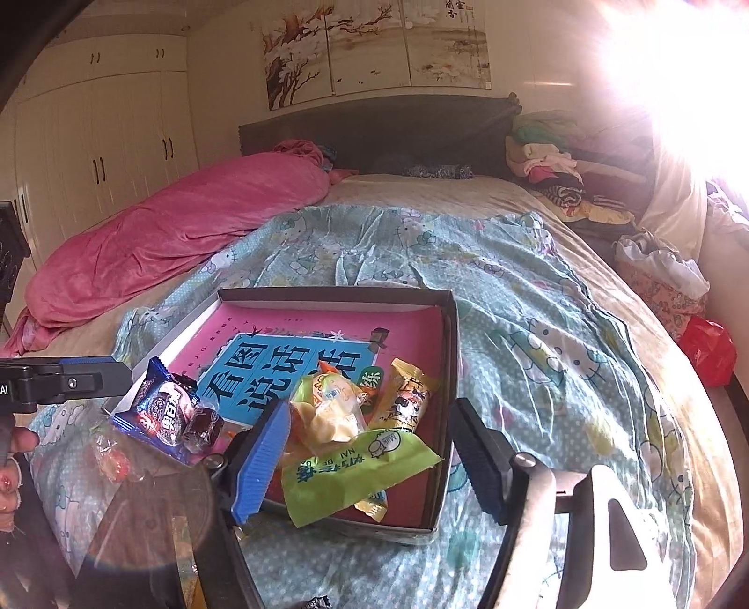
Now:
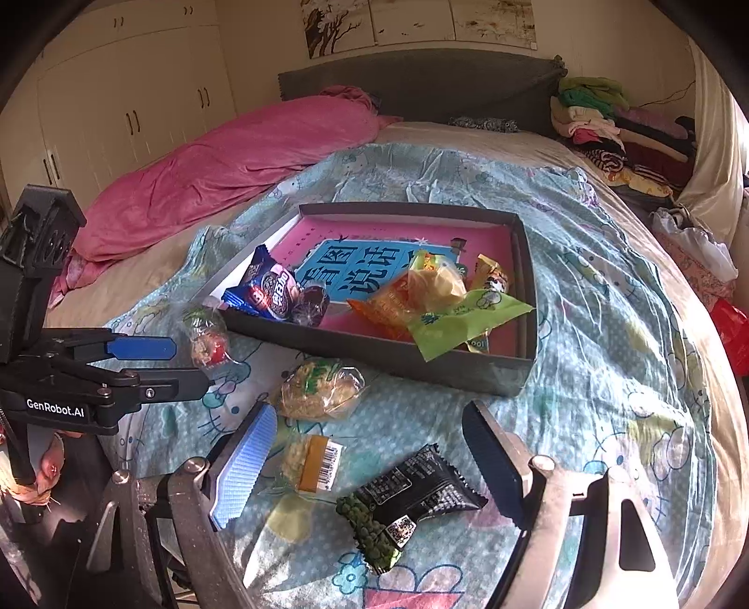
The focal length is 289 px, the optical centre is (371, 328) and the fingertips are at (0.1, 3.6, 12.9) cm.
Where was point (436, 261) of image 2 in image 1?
[323, 389]
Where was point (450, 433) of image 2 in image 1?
[343, 585]
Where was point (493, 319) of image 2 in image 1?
[379, 480]
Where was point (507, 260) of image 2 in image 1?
[435, 356]
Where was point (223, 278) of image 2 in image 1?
[127, 391]
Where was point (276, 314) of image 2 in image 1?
[167, 439]
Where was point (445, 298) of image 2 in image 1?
[327, 444]
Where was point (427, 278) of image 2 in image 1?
[306, 417]
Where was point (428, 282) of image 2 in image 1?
[306, 424]
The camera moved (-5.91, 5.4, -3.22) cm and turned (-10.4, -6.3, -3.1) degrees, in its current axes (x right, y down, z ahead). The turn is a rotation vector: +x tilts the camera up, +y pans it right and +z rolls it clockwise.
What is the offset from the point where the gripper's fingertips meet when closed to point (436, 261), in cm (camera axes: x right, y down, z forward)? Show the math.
In image 1: (323, 389)
Lens distortion: small
Without the rotation = (323, 389) rotated by (10.4, 6.3, 3.1) degrees = (354, 333)
Parallax in x = 354 - 436 = -82 px
Pixels from centre = 354 - 371 = -17 px
Depth = (focal length · move right - pixels from centre · move ahead) / parallax = (289 · (-5.91) - (-17) · (-3.22)) / (-82) = (-1707.99 - 54.74) / (-82) = -1762.73 / (-82) = 21.5 cm
Right of the camera ≈ 5.0 cm
Down from the camera ≈ -5.1 cm
From the fingertips = (right, down, depth) - fingertips = (5.0, -5.1, 21.5) - (0.1, 3.6, 12.9) = (4.9, -8.7, 8.6) cm
Is that point where the fingertips would close? no
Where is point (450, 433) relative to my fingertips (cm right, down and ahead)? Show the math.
In image 1: (343, 585)
Lens distortion: too large to triangulate
Depth ≈ 16.9 cm
Right of the camera ≈ 5.0 cm
Down from the camera ≈ 6.6 cm
From the fingertips = (right, down, depth) - fingertips = (5.0, 6.6, 16.9) - (0.1, 3.6, 12.9) = (4.9, 3.0, 4.0) cm
Is that point where the fingertips would close? no
